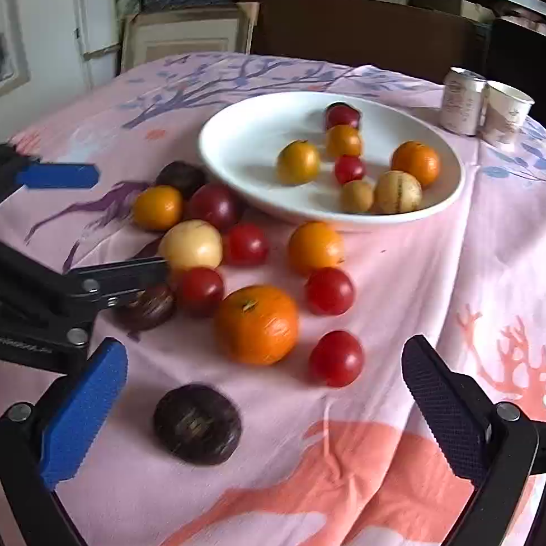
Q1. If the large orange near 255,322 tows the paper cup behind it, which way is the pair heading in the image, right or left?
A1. left

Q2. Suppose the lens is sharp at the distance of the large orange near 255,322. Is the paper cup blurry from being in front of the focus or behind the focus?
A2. behind the focus

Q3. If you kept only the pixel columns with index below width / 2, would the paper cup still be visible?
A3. no

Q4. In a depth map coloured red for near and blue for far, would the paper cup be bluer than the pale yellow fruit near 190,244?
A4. yes

